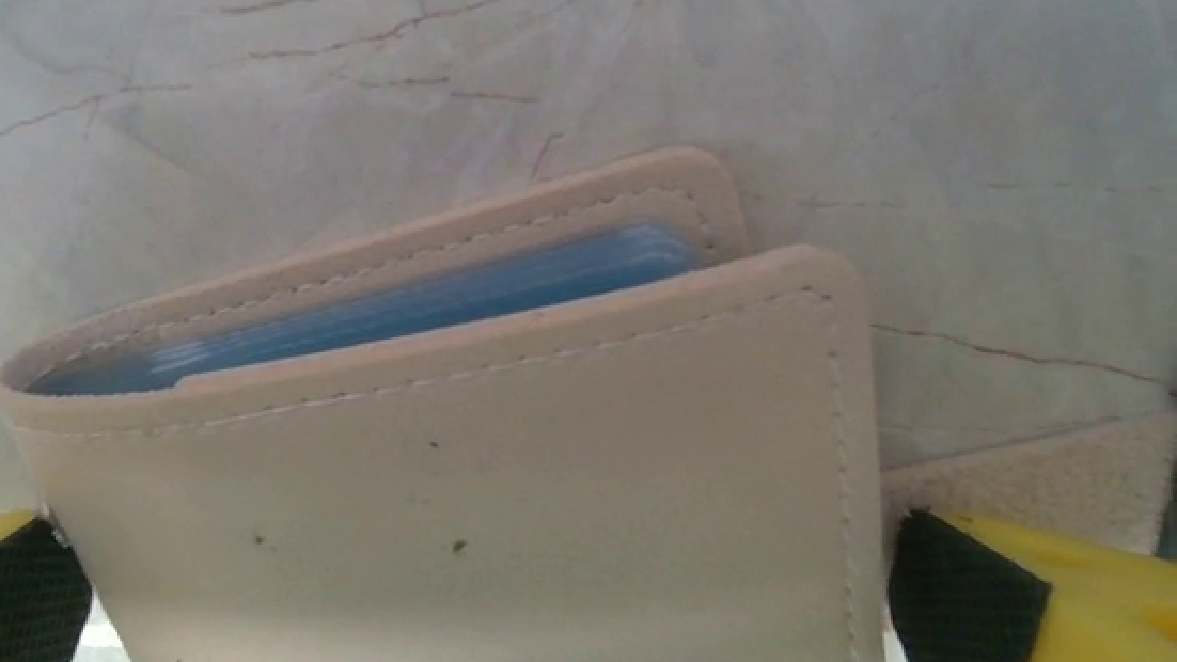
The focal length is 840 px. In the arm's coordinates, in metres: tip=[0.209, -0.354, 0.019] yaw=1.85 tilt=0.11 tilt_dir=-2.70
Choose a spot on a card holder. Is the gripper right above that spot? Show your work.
Card holder: at (571, 515)
Spot straight below the gripper: (488, 557)
Offset right in the image ≈ 0.008 m
Offset up in the image ≈ 0.014 m
Image right, in the arm's axes = (cos(yaw), sin(yaw)) = (cos(1.85), sin(1.85)) = (-0.276, 0.961)
Image up, in the arm's axes = (-sin(yaw), cos(yaw)) = (-0.961, -0.276)
Move = offset right × image right + offset up × image up = 0.008 × (-0.276, 0.961) + 0.014 × (-0.961, -0.276) = (-0.016, 0.004) m
Target = tip + move = (0.209, -0.354) + (-0.016, 0.004) = (0.193, -0.350) m
Length of the move = √((-0.016)² + 0.004²) = 0.016 m
Lined up (within 0.02 m)? 0.016 < 0.02, so yes
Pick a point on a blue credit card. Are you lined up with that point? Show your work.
Blue credit card: at (644, 253)
Spot straight below the gripper: (488, 557)
Offset right in the image ≈ 0.015 m
Offset up in the image ≈ 0.036 m
Image right, in the arm's axes = (cos(yaw), sin(yaw)) = (cos(1.85), sin(1.85)) = (-0.276, 0.961)
Image up, in the arm's axes = (-sin(yaw), cos(yaw)) = (-0.961, -0.276)
Move = offset right × image right + offset up × image up = 0.015 × (-0.276, 0.961) + 0.036 × (-0.961, -0.276) = (-0.039, 0.004) m
Target = tip + move = (0.209, -0.354) + (-0.039, 0.004) = (0.170, -0.350) m
Length of the move = √((-0.039)² + 0.004²) = 0.039 m
Lined up (within 0.02 m)? 0.039 ≥ 0.02, so no
